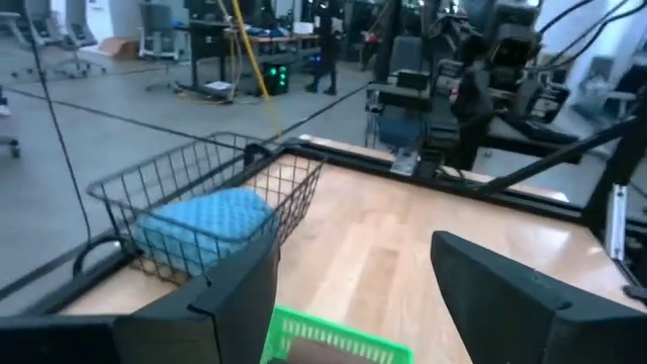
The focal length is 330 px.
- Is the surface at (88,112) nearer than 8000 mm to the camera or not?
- Yes
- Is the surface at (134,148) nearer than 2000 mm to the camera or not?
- No
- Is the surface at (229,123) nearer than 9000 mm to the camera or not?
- Yes
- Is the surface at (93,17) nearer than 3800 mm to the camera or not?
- No
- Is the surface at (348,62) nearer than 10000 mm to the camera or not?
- Yes
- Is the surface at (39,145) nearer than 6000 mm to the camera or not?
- Yes
